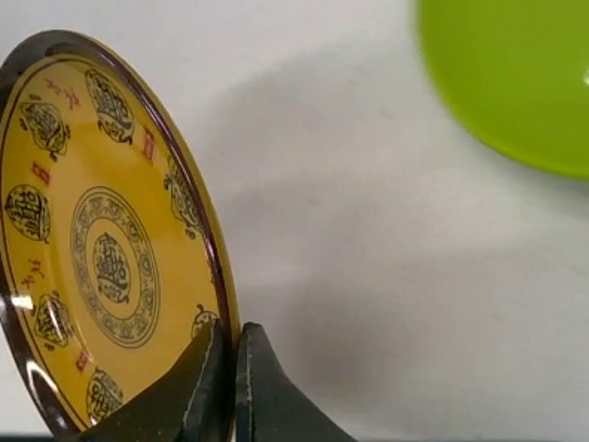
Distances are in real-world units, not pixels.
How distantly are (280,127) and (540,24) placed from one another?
119 millimetres

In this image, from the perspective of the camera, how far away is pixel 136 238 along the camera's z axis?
18.0 cm

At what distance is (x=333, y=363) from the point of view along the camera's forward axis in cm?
23.4

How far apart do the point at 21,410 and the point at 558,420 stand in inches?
14.62

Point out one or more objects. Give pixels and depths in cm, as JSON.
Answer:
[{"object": "lime green plate", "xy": [571, 39], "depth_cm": 19.3}, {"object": "gold plate", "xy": [88, 240], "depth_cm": 19.4}]

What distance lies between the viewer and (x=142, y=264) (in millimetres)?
179

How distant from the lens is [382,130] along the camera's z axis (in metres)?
0.241

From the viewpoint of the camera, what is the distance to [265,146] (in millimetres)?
284

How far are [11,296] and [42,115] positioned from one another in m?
0.069

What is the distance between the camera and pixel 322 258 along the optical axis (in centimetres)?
24.9

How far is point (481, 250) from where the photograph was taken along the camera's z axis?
20.4 cm

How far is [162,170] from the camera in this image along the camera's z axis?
16.6 centimetres

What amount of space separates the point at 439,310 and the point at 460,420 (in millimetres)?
39

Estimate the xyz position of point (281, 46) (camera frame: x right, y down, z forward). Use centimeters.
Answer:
(-0.6, -8.3, 28.8)

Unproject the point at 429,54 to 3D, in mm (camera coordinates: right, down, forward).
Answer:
(47, -58, 213)

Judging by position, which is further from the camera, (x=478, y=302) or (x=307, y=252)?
(x=307, y=252)

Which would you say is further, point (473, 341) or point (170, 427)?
point (473, 341)

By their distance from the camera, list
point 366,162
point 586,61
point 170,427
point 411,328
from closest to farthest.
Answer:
point 170,427 < point 586,61 < point 411,328 < point 366,162
